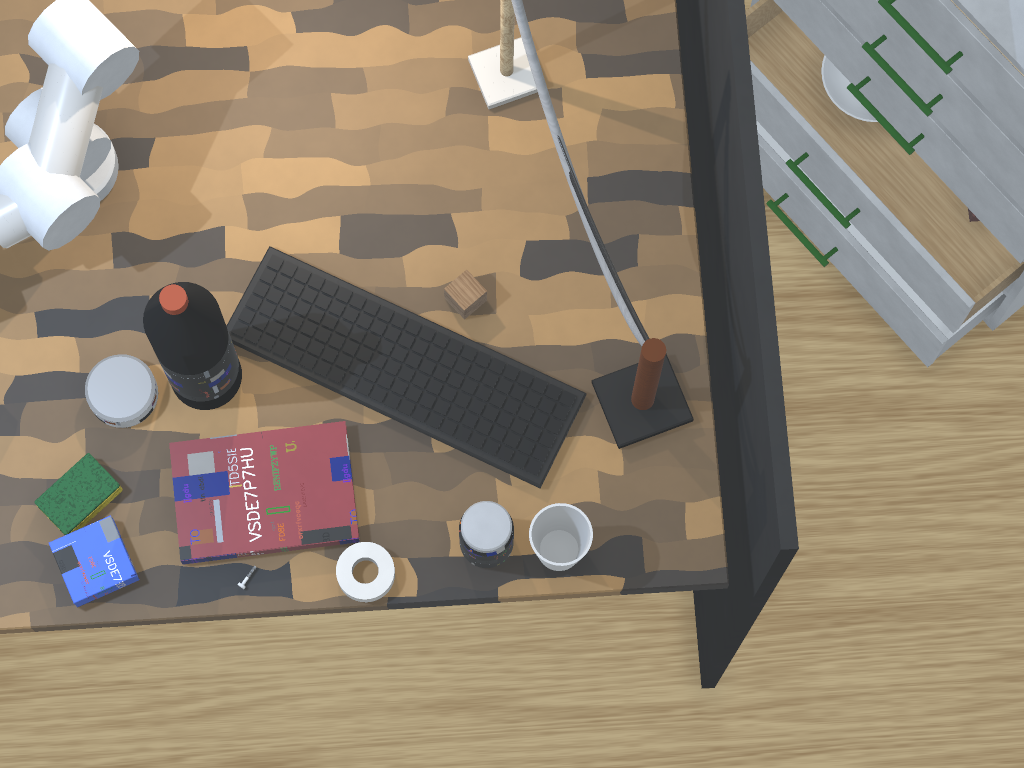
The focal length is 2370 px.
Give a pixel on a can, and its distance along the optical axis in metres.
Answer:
[121, 391], 2.851 metres

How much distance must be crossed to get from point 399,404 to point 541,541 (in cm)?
24.0

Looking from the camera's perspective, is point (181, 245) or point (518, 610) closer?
point (181, 245)

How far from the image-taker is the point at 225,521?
282.2 cm

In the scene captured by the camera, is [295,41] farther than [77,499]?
Yes

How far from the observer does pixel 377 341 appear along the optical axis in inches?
113.75

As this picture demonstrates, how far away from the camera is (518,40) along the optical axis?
3.00 m

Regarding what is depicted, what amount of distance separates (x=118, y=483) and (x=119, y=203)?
0.37 meters

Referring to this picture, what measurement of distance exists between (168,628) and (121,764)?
21.6 cm

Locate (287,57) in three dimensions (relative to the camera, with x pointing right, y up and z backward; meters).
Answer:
(-0.286, 0.415, -3.008)

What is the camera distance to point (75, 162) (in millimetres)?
2721

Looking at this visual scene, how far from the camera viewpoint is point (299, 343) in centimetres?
288.8

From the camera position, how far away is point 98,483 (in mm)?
2827

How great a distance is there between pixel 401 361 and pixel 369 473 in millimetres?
142

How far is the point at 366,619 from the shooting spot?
11.865 ft

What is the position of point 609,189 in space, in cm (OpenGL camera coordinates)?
(12.2, 24.4, -296.3)

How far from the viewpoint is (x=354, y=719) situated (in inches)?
140.74
